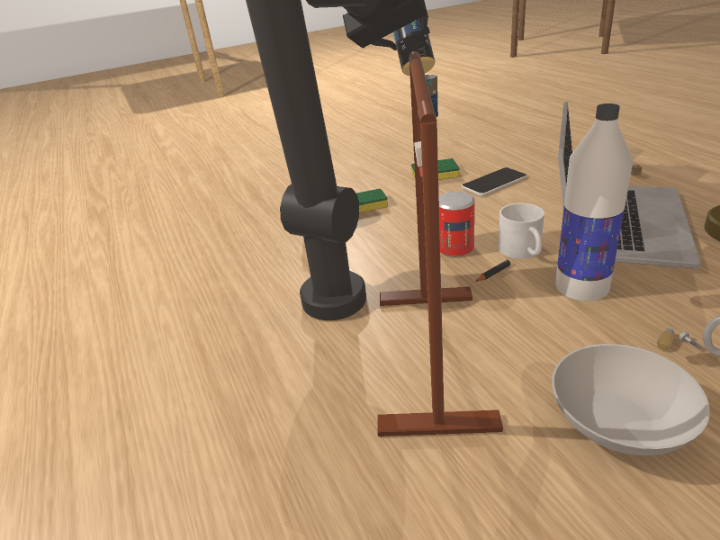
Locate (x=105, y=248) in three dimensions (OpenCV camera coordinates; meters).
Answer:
(-0.586, -0.049, 1.234)

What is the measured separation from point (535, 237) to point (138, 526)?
29.93 inches

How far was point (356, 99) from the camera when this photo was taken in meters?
2.097

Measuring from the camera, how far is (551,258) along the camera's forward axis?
1012mm

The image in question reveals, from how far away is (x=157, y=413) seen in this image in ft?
2.546

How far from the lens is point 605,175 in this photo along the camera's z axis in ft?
2.540

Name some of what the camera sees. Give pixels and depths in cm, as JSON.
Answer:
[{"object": "plug", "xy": [665, 339], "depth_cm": 77.3}, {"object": "bowl", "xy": [630, 399], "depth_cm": 70.4}, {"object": "bottle", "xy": [594, 209], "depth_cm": 80.6}, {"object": "can", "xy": [456, 223], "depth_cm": 100.6}]

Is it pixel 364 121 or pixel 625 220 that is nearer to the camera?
pixel 625 220

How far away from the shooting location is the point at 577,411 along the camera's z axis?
691mm

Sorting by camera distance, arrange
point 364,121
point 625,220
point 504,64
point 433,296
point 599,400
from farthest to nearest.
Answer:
point 504,64 → point 364,121 → point 625,220 → point 599,400 → point 433,296

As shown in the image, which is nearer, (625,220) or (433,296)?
(433,296)

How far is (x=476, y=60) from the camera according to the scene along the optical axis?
244.4 centimetres

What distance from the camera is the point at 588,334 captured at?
82.5 centimetres

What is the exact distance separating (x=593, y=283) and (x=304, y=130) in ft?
1.719

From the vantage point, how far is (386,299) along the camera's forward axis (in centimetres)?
93.5

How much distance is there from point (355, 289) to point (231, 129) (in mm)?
1225

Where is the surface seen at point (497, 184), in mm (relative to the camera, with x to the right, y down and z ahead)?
(331, -205, 1290)

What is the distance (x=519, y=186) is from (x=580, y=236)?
1.554ft
